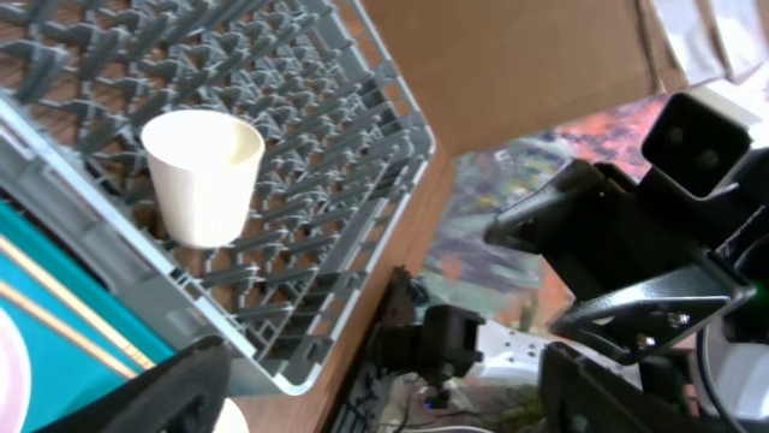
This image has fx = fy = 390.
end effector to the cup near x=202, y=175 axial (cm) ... 17.3
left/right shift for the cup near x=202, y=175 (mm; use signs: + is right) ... -121
